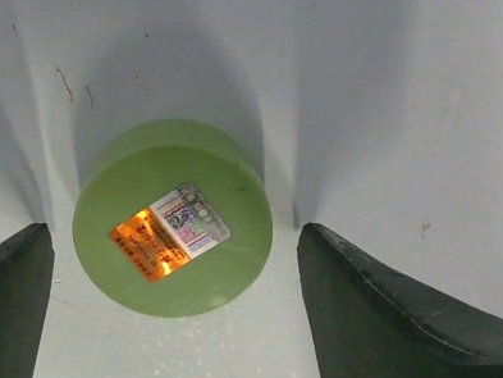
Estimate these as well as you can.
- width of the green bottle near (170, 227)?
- roughly 4.7 cm
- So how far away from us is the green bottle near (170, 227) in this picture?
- Close to 13.3 cm.
